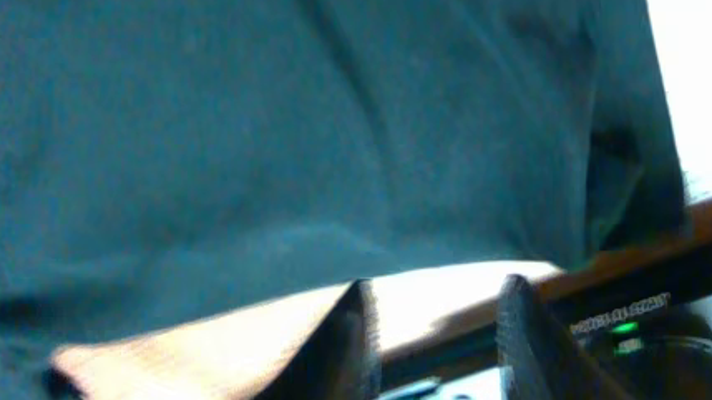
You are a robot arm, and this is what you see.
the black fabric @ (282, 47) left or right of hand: Left.
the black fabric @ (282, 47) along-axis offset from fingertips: 12.0 centimeters.
